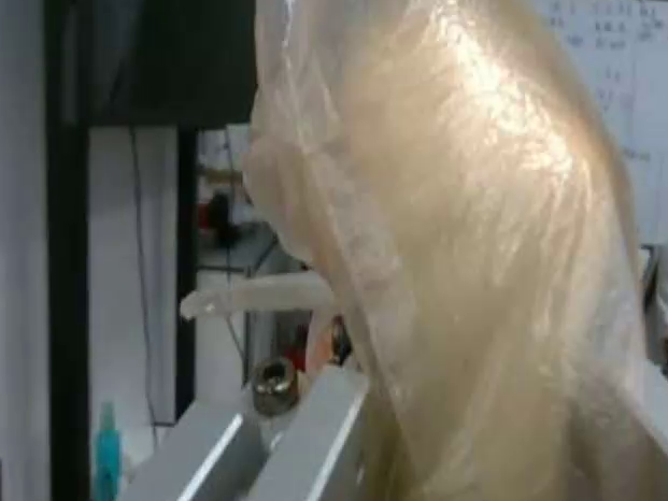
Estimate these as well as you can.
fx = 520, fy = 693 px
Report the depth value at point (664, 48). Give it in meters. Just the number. 2.383
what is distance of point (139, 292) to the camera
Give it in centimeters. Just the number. 119.2
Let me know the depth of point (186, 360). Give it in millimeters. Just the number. 1377
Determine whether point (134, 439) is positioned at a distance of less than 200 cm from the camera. yes
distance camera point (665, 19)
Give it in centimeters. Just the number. 236.3
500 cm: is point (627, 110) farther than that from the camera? no
